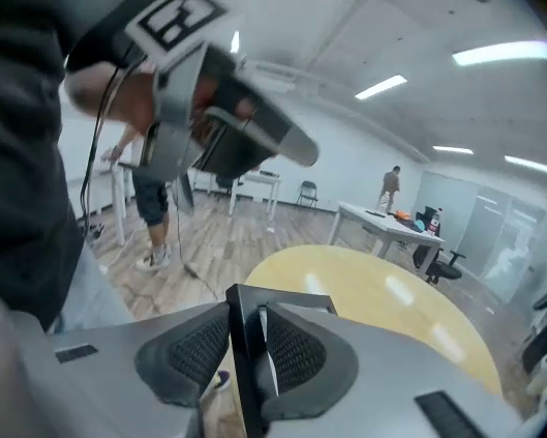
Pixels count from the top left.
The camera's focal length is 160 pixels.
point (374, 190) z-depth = 479.2 cm
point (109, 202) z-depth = 178.4 cm
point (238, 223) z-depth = 247.9 cm
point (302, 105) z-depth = 377.6 cm
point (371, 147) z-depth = 433.2 cm
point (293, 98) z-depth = 368.7 cm
